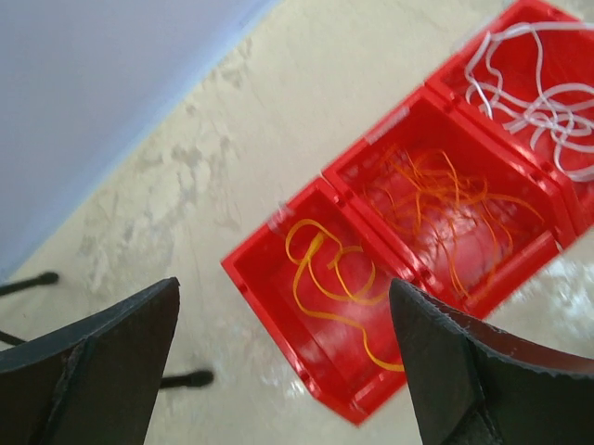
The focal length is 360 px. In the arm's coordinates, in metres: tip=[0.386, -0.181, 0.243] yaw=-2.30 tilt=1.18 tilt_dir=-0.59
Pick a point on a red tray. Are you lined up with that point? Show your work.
Red tray: at (566, 62)
Spot straight below the gripper: (361, 318)
Offset right in the image ≈ 0.199 m
Offset up in the image ≈ 0.213 m
Image right, in the arm's axes = (cos(yaw), sin(yaw)) = (cos(-2.30), sin(-2.30)) = (-0.666, -0.746)
Image up, in the arm's axes = (-sin(yaw), cos(yaw)) = (0.746, -0.666)
Move = offset right × image right + offset up × image up = 0.199 × (-0.666, -0.746) + 0.213 × (0.746, -0.666) = (0.026, -0.290) m
Target = tip + move = (0.386, -0.181) + (0.026, -0.290) = (0.412, -0.471) m
Length of the move = √(0.026² + (-0.290)²) = 0.291 m
Lined up (within 0.02 m)? 0.291 ≥ 0.02, so no
